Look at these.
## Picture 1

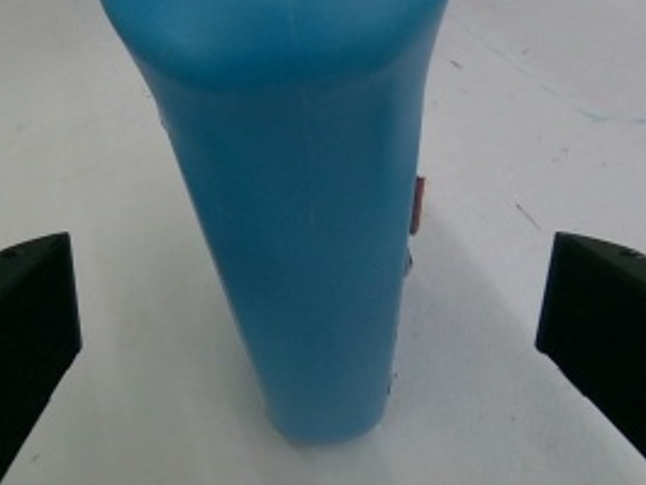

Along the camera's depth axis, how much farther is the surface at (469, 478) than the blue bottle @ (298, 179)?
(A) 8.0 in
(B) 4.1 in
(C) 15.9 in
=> B
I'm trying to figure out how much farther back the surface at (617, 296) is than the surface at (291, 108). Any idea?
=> 0.9 in.
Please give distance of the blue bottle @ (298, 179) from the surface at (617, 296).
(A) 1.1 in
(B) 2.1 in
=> B
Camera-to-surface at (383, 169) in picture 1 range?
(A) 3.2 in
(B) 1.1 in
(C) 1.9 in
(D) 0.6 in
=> A
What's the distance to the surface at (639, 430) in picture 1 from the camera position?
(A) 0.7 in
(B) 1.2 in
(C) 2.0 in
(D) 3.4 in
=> D
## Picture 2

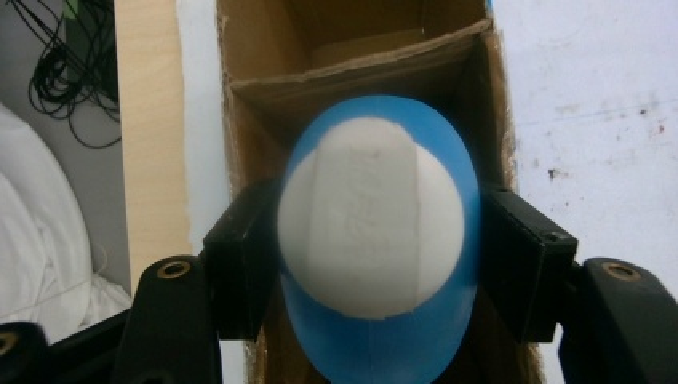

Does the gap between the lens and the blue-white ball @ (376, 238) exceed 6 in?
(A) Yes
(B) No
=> B
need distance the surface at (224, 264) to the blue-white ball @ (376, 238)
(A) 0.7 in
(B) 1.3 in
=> B
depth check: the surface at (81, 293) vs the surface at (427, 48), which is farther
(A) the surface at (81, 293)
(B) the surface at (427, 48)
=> A
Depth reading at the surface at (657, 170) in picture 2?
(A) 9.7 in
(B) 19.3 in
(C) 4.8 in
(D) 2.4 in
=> A
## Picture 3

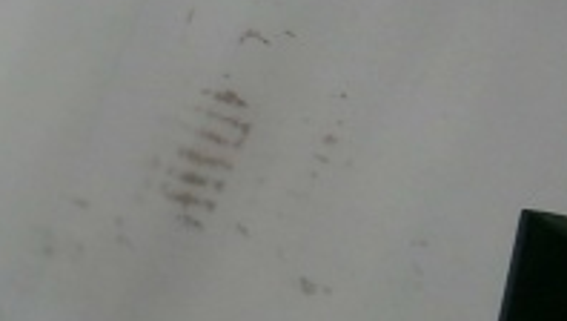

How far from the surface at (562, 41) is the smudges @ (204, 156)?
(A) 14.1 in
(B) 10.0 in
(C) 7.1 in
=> C
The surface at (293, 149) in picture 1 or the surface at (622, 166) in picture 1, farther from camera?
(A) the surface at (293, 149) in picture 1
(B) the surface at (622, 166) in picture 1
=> B
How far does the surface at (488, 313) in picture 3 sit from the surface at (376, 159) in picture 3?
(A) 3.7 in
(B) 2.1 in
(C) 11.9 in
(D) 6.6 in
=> A
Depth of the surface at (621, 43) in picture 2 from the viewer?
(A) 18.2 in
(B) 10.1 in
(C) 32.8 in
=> B
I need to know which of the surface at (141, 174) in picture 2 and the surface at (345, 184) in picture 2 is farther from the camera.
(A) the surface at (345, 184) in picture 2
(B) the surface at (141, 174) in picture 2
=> B
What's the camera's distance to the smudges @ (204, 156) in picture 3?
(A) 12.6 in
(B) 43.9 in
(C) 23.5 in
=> A
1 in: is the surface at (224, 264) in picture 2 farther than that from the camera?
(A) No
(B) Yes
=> B
